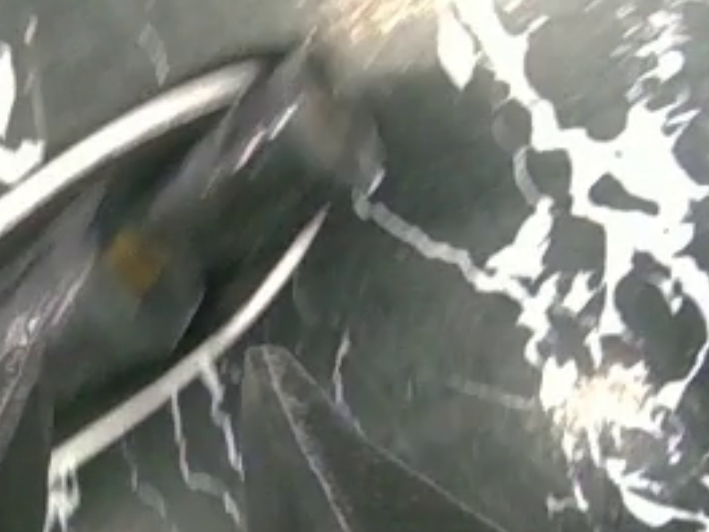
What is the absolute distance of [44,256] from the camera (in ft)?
1.095

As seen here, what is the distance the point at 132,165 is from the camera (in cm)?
31.8

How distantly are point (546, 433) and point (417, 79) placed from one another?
3.89 inches

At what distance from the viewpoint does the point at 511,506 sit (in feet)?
1.063

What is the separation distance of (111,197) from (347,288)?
7.0cm

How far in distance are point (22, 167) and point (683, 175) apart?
0.184 m

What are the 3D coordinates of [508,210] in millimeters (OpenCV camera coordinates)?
(38, -14, 311)

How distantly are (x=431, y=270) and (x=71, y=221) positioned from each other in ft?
0.336

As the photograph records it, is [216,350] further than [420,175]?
Yes

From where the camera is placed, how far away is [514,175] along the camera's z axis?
12.17 inches

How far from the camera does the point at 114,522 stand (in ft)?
1.162

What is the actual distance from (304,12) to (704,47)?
0.328 ft

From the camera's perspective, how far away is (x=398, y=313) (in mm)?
322

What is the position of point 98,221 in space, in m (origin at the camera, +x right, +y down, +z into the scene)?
(-0.071, -0.012, 0.316)

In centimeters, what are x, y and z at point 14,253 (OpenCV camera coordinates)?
(-10.4, -0.4, 34.5)

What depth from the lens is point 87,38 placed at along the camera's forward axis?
12.99 inches

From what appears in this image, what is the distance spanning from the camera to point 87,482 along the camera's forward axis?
1.164 feet

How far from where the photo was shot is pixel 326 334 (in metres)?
0.328

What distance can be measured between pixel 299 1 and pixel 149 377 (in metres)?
0.116
